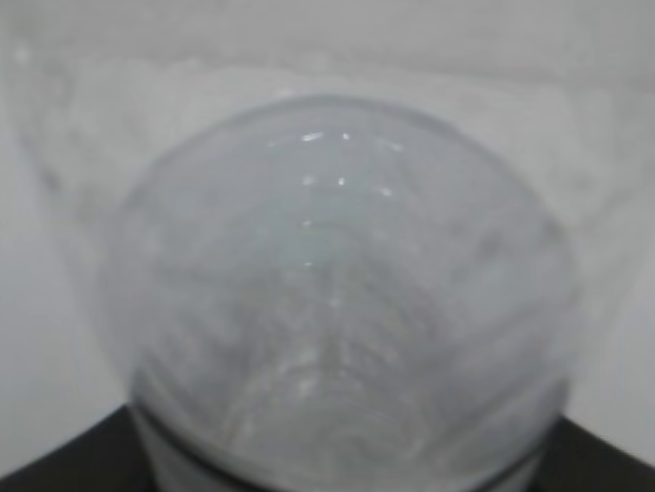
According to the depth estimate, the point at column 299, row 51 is 14 inches from the camera.
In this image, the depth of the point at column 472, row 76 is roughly 14 inches.
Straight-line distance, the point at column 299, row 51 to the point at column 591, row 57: 8 inches.
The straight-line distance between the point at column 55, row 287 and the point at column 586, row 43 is 14 inches.
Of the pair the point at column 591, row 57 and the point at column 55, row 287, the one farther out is the point at column 591, row 57.
